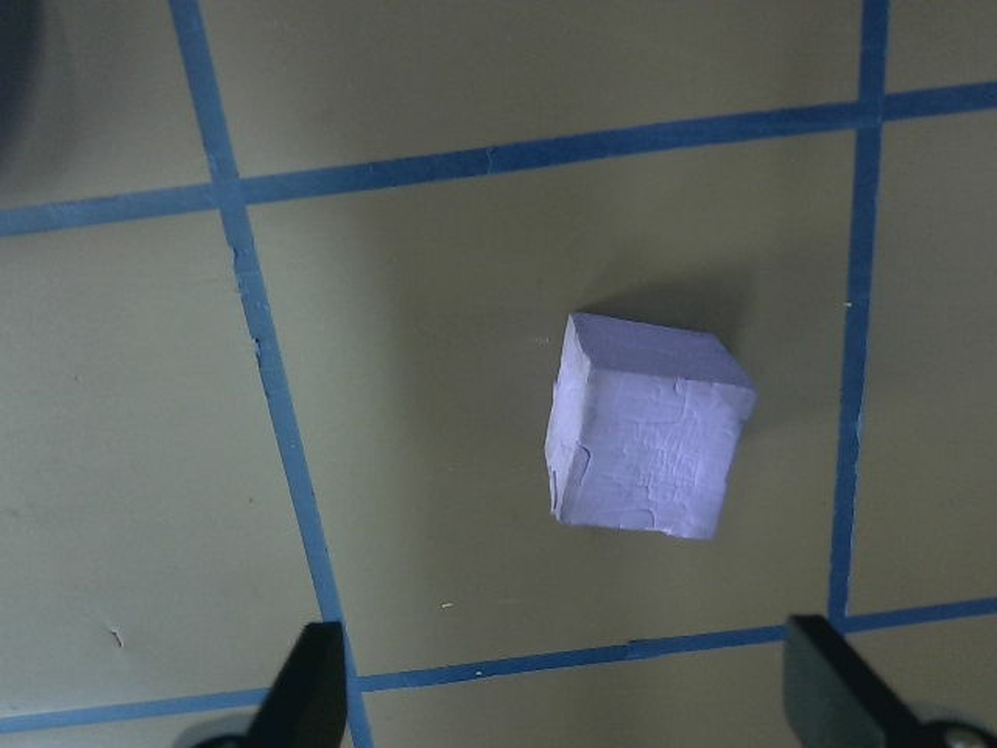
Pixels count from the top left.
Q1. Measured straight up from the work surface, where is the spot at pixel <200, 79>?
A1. around 0.0 inches

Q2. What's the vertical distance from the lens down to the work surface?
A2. around 11.0 inches

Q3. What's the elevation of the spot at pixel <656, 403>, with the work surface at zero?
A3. around 2.4 inches

